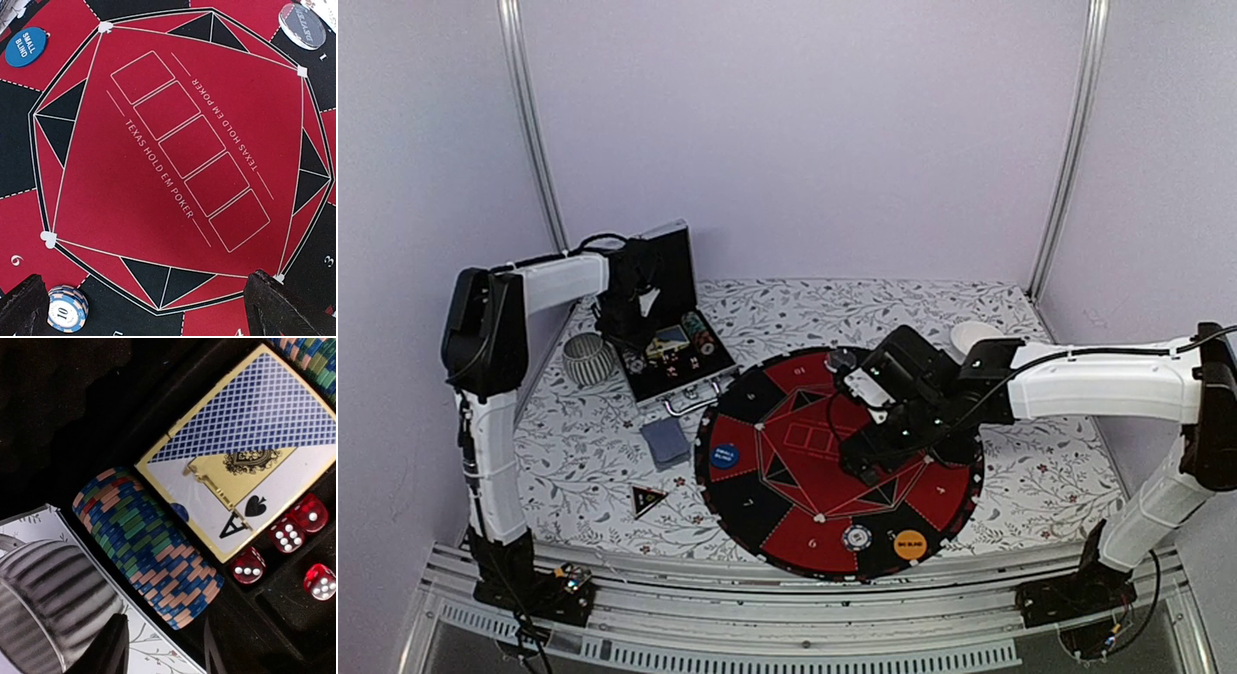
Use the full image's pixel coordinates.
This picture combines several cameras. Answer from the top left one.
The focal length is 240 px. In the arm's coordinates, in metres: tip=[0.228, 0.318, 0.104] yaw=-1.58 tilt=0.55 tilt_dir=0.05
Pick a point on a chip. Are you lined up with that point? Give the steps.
Chip: at (66, 310)
Spot straight below the gripper: (149, 243)
Offset right in the image ≈ -0.069 m
Offset up in the image ≈ -0.059 m
Image right, in the arm's axes = (cos(yaw), sin(yaw)) = (cos(-1.58), sin(-1.58)) = (-0.009, -1.000)
Image up, in the arm's axes = (-sin(yaw), cos(yaw)) = (1.000, -0.009)
Move = offset right × image right + offset up × image up = -0.069 × (-0.009, -1.000) + (-0.059) × (1.000, -0.009) = (-0.058, 0.070) m
Target = tip + move = (0.228, 0.318) + (-0.058, 0.070) = (0.170, 0.388) m
Length of the move = √((-0.058)² + 0.070²) = 0.091 m
Lined up (within 0.02 m)? 0.091 ≥ 0.02, so no
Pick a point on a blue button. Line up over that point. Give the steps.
Blue button: at (26, 46)
Spot straight below the gripper: (149, 243)
Offset right in the image ≈ -0.120 m
Offset up in the image ≈ 0.189 m
Image right, in the arm's axes = (cos(yaw), sin(yaw)) = (cos(-1.58), sin(-1.58)) = (-0.009, -1.000)
Image up, in the arm's axes = (-sin(yaw), cos(yaw)) = (1.000, -0.009)
Move = offset right × image right + offset up × image up = -0.120 × (-0.009, -1.000) + 0.189 × (1.000, -0.009) = (0.190, 0.118) m
Target = tip + move = (0.228, 0.318) + (0.190, 0.118) = (0.418, 0.436) m
Length of the move = √(0.190² + 0.118²) = 0.224 m
Already lined up (within 0.02 m)? 0.224 ≥ 0.02, so no
